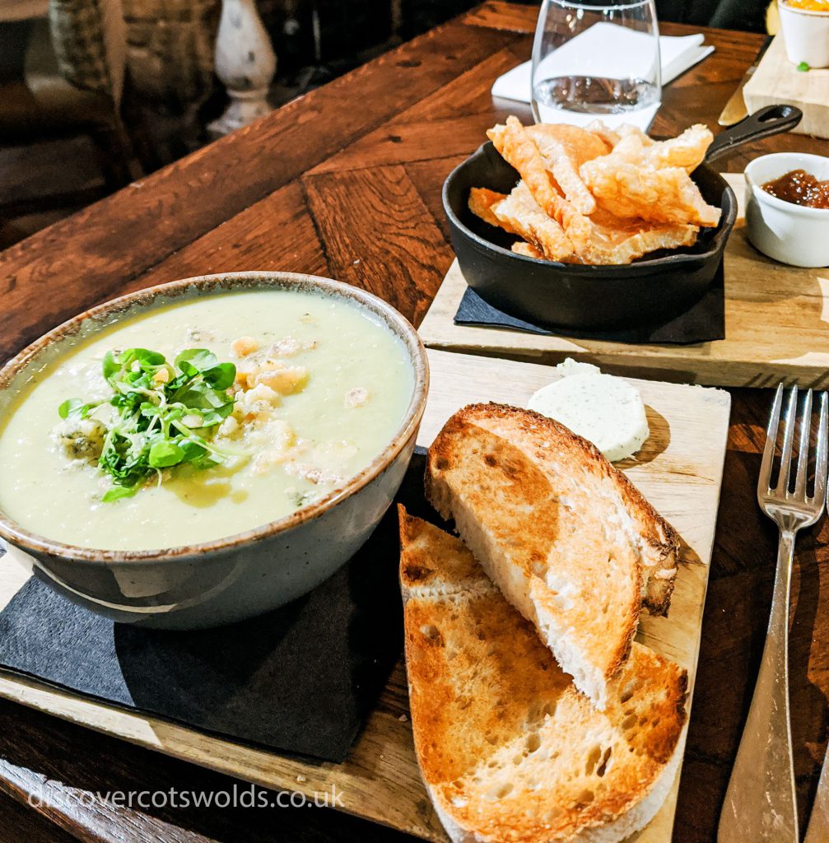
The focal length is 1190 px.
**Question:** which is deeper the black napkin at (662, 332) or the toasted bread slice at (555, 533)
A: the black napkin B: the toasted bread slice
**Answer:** A: the black napkin

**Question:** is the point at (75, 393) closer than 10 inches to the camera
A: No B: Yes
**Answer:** A: No

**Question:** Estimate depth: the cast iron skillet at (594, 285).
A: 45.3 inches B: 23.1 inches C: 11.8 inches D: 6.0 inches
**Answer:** B: 23.1 inches

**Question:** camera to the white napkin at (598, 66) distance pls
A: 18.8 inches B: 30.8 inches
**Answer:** B: 30.8 inches

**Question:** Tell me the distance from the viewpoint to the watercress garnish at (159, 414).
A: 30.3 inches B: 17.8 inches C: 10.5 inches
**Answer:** B: 17.8 inches

